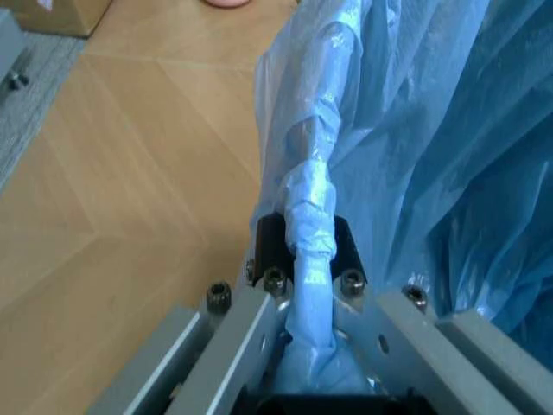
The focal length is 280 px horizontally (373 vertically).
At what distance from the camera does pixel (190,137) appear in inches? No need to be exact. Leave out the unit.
24

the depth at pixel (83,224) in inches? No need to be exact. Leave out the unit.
20

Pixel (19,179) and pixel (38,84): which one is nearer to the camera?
pixel (19,179)

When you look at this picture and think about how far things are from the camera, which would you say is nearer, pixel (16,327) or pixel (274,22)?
pixel (16,327)

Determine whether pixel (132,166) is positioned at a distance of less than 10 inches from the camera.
No

